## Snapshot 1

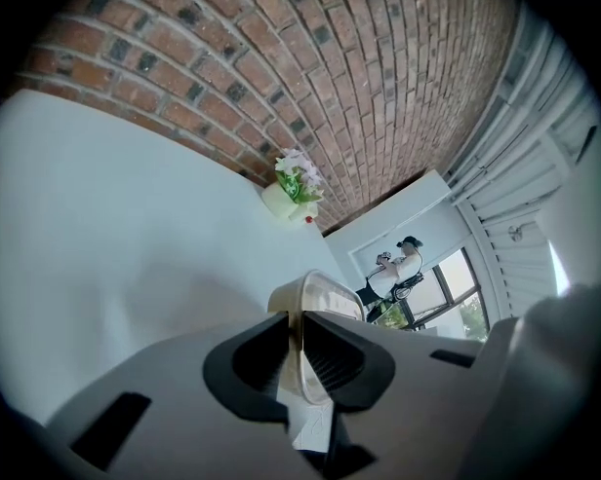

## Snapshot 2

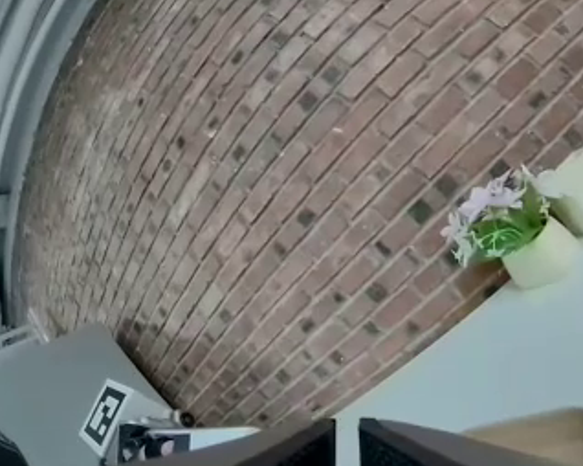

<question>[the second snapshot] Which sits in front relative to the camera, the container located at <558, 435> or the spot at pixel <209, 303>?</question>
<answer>The container located at <558, 435></answer>
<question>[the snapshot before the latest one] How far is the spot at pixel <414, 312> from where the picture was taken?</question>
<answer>2124 millimeters</answer>
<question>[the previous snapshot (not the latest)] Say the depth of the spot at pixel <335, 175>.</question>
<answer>676 millimeters</answer>
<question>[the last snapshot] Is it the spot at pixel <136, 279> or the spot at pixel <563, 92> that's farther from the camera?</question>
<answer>The spot at pixel <136, 279></answer>
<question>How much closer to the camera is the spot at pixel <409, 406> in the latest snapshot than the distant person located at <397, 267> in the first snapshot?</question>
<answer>853 millimeters</answer>
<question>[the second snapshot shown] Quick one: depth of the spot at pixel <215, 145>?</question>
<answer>703 millimeters</answer>
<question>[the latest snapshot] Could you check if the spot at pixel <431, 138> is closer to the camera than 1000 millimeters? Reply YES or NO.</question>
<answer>YES</answer>
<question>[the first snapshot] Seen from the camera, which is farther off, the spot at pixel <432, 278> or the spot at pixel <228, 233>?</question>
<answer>The spot at pixel <432, 278></answer>
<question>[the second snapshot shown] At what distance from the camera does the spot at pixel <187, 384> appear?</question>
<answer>827 millimeters</answer>
